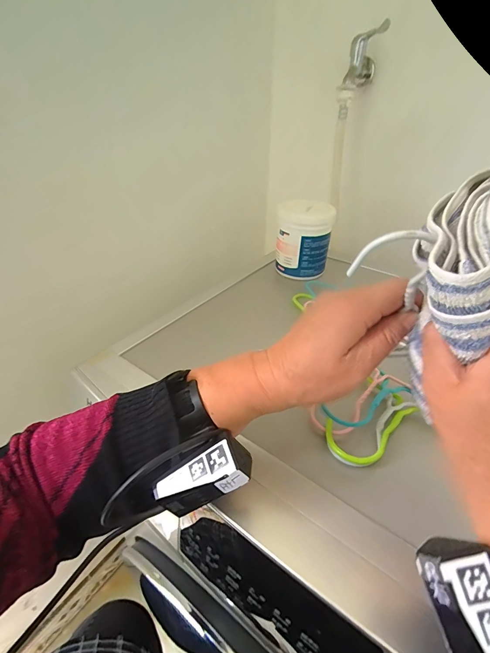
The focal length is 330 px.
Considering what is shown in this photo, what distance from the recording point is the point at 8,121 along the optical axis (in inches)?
6.58

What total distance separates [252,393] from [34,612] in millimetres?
899

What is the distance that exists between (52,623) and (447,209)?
112.2 centimetres

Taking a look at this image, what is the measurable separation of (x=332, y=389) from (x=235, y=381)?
7.2 centimetres

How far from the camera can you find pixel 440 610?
0.168 metres

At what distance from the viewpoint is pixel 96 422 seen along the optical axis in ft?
0.859

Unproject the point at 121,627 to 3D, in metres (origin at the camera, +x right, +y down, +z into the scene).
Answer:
(-0.190, 0.466, 0.506)

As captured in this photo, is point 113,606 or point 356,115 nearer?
point 113,606

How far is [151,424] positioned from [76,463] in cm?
6.4

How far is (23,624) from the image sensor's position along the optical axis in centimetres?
71.8

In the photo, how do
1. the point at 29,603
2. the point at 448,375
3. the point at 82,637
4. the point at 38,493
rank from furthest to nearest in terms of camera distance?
the point at 29,603 → the point at 82,637 → the point at 38,493 → the point at 448,375

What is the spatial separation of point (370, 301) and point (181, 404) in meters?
0.156

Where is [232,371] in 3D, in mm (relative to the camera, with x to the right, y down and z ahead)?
(-10, 35, 257)

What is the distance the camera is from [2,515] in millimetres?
228

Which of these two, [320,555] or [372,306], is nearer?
[372,306]

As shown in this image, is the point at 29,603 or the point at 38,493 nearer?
the point at 38,493

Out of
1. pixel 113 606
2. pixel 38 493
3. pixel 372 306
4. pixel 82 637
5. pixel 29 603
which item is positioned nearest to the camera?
pixel 372 306

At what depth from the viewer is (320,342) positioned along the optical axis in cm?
22.8

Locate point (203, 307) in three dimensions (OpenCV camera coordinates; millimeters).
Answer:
(-66, -30, 521)

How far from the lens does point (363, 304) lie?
221 millimetres

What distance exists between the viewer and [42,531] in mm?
248

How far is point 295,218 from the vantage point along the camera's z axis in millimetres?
536

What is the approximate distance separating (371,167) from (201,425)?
823 millimetres
